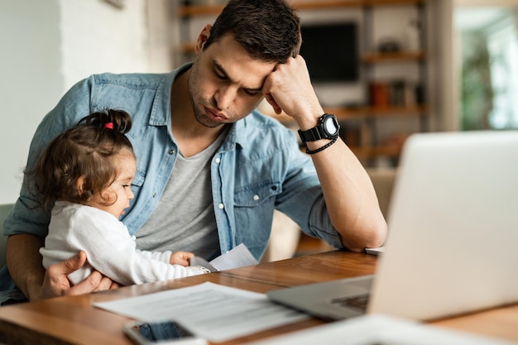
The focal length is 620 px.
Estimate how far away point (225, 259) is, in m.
1.373
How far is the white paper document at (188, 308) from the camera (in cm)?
80.6
